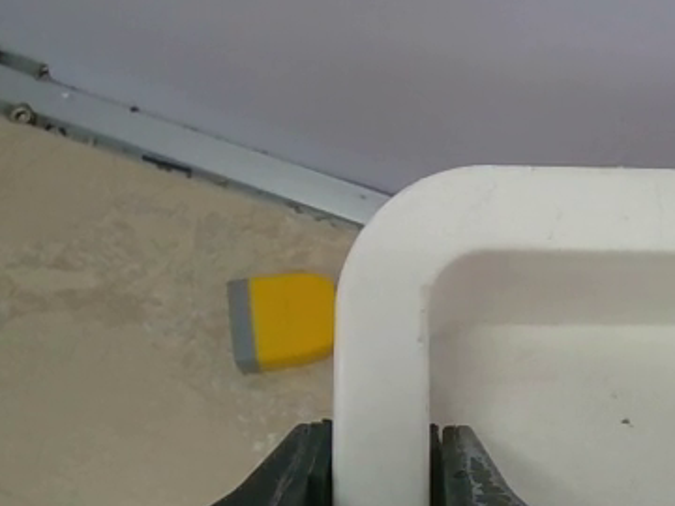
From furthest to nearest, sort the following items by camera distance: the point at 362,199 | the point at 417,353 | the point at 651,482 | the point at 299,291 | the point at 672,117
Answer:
the point at 362,199 > the point at 299,291 > the point at 672,117 > the point at 651,482 > the point at 417,353

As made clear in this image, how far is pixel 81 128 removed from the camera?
0.479m

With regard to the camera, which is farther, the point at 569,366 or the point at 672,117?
the point at 672,117

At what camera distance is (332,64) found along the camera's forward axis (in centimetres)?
38.0

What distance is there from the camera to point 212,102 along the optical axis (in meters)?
0.449

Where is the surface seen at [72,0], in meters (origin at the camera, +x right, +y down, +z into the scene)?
(-0.129, -0.123, 0.424)

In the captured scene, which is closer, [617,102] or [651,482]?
[651,482]

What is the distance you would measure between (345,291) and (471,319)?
0.036m

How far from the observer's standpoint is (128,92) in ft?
1.566

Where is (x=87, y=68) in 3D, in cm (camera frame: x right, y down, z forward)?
(-13.6, -10.1, 47.3)

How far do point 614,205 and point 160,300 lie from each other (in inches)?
12.47

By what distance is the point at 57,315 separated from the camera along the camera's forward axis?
16.53 inches

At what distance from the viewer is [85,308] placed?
421 mm

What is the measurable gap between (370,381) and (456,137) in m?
0.276

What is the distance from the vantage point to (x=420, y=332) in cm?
13.2

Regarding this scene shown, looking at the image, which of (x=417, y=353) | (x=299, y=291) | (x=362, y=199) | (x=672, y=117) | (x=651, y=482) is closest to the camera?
(x=417, y=353)

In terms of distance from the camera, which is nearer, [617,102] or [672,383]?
[672,383]

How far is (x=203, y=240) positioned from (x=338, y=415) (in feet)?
1.032

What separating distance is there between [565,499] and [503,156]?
0.256 metres

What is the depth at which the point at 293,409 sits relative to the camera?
1.302 ft

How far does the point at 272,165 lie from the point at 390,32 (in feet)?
0.450

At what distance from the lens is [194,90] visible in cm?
44.7

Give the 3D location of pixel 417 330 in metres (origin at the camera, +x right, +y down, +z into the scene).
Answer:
(0.013, 0.013, 0.132)
